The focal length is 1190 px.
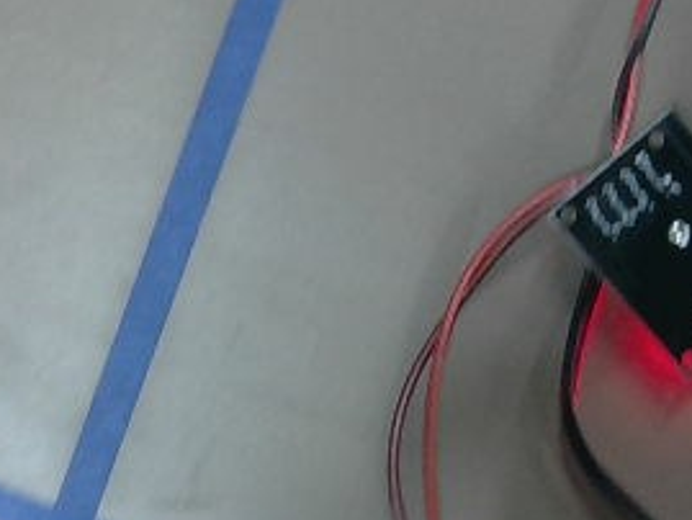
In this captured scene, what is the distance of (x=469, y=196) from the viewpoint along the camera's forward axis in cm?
27.8

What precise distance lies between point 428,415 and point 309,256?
0.155ft

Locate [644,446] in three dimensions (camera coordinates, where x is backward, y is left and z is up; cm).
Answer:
(-28.1, -7.1, -4.5)

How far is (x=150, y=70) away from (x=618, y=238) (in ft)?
0.371

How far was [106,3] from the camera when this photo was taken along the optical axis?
0.912 feet

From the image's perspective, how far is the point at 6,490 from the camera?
0.288 m

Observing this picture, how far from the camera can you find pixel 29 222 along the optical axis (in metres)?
0.282

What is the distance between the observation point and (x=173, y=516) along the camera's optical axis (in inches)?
11.29

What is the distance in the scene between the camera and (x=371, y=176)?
0.279 meters

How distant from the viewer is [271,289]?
0.924ft

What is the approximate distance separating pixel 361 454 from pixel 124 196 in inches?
3.24

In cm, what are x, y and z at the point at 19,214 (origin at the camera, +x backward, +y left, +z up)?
(-28.2, 7.6, 1.0)

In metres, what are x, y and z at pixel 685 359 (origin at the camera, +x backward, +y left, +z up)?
(-0.264, -0.076, -0.022)

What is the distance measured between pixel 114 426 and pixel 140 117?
73 millimetres

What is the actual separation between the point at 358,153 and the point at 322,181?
0.035 ft

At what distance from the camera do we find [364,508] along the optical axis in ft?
0.935

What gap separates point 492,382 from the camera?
281mm

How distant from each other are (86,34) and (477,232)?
0.330 feet
